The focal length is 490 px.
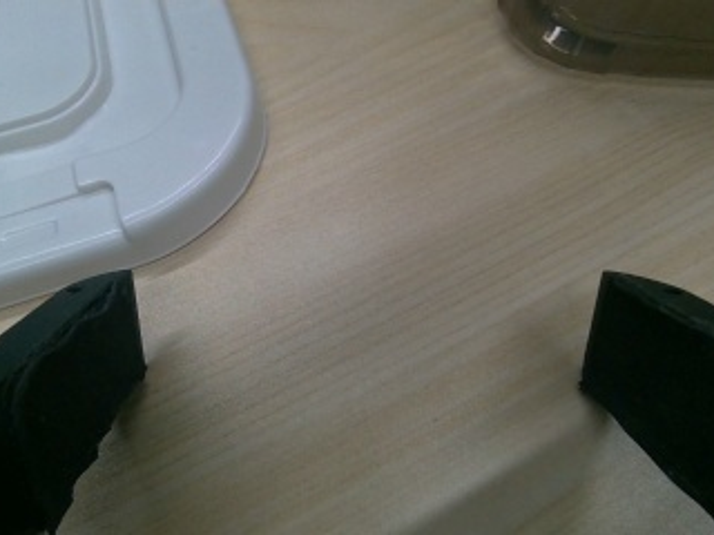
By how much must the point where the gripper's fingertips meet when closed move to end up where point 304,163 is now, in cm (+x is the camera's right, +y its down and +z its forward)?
(-1.4, -3.4, 0.9)

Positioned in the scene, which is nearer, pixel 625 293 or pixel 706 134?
pixel 625 293

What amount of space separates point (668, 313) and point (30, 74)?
14.5 centimetres

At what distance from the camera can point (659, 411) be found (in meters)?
0.078

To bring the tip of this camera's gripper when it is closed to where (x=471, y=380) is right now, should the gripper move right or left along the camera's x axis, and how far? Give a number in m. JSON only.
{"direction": "right", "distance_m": 0.023}

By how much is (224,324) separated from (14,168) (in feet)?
0.210

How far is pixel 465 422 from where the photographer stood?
9.8cm

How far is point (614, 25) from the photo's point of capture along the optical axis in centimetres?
14.6

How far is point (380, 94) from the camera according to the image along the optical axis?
0.135 meters

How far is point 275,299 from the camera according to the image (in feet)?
0.347

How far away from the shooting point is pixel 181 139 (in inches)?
4.24

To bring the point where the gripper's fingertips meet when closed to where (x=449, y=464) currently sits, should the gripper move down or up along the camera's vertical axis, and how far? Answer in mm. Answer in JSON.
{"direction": "down", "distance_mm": 30}

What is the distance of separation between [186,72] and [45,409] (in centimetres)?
8.9

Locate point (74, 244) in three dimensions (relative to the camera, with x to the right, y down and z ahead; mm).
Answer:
(-59, -5, 96)

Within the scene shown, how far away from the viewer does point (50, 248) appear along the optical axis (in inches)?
3.75

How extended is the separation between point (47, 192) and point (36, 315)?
0.149 ft

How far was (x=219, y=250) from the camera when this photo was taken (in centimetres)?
11.0

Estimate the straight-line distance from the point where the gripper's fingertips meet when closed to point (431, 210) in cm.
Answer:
2.8

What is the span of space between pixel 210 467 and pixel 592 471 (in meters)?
0.073

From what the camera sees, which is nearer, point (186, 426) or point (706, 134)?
point (186, 426)

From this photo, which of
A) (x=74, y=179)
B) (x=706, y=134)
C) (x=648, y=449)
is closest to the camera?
(x=648, y=449)

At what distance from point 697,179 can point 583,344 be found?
0.190 feet

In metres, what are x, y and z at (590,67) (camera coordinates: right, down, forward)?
(0.066, -0.057, 0.143)

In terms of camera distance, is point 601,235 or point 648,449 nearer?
point 648,449

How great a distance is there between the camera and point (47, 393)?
6.0 centimetres

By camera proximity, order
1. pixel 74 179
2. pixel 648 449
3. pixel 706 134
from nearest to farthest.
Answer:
pixel 648 449 → pixel 74 179 → pixel 706 134

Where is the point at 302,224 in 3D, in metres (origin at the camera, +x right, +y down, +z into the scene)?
(-0.013, -0.010, 0.115)
